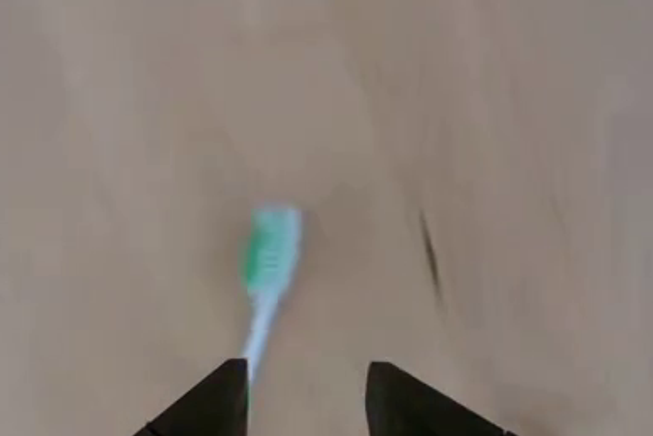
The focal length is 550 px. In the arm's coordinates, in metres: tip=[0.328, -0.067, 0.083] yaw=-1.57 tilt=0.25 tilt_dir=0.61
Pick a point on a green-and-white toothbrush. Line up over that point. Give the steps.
Green-and-white toothbrush: pixel (271, 255)
Going straight down, the gripper lands at: (320, 304)
Offset right in the picture ≈ -0.018 m
Offset up in the picture ≈ 0.018 m
Picture right, in the arm's axes = (cos(yaw), sin(yaw)) = (cos(-1.57), sin(-1.57)) = (0.001, -1.000)
Picture up, in the arm's axes = (-sin(yaw), cos(yaw)) = (1.000, 0.001)
Move = offset right × picture right + offset up × picture up = -0.018 × (0.001, -1.000) + 0.018 × (1.000, 0.001) = (0.018, 0.018) m
Target = tip + move = (0.328, -0.067) + (0.018, 0.018) = (0.346, -0.049) m
Length of the move = √(0.018² + 0.018²) = 0.025 m
Lined up before the move (within 0.02 m)? 0.025 ≥ 0.02, so no
